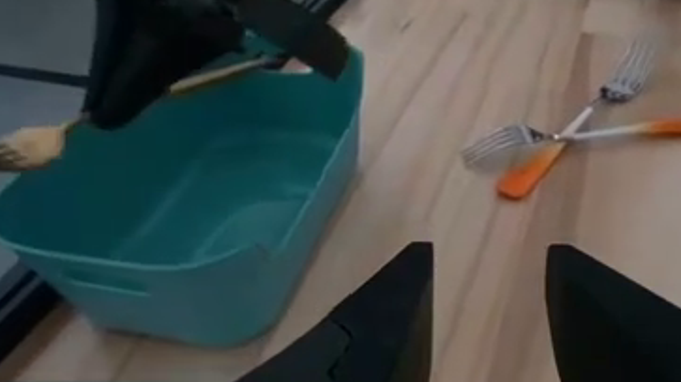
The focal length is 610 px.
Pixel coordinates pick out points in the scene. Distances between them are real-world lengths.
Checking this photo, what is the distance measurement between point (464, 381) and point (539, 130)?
0.21m

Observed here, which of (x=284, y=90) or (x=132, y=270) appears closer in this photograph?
(x=132, y=270)

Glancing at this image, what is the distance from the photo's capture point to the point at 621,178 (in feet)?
1.21

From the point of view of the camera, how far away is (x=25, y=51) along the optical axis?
8.710 ft

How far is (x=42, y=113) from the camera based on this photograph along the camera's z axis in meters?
2.25

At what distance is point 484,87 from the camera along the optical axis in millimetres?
474

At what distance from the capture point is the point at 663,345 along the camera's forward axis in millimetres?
64

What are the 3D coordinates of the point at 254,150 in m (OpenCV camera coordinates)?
(-0.059, -0.029, 0.448)

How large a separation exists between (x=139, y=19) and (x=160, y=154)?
0.448ft

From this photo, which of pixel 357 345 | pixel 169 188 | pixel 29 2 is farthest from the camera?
pixel 29 2

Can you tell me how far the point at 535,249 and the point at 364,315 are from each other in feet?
0.93

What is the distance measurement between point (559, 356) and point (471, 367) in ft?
0.67

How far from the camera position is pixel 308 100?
1.408ft

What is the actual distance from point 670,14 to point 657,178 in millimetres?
246

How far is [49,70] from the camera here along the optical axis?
2.50 meters

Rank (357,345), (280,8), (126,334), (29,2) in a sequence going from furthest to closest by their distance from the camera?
(29,2)
(126,334)
(280,8)
(357,345)

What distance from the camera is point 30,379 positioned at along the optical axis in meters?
0.33

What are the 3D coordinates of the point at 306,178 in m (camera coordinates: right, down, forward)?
(-0.021, -0.008, 0.416)

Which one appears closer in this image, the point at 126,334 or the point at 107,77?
the point at 107,77

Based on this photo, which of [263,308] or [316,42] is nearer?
[316,42]

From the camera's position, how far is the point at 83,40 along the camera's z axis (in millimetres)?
2665

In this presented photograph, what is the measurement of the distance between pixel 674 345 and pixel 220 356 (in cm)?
28.2

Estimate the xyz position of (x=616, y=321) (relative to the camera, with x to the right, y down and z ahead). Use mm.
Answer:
(34, 16, 71)
